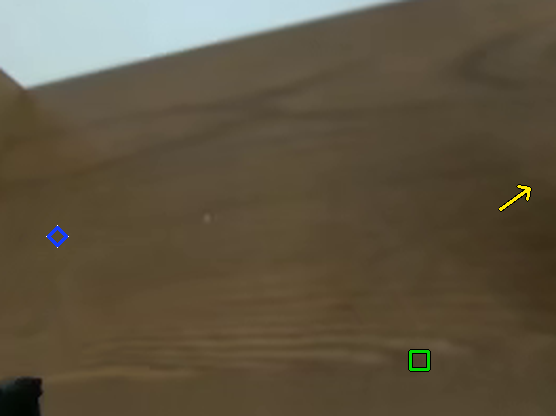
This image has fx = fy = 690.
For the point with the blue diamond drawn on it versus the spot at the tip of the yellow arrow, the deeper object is the point with the blue diamond drawn on it.
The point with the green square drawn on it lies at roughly 483 mm from the camera.
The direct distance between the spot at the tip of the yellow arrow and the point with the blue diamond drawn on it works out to 455 mm.
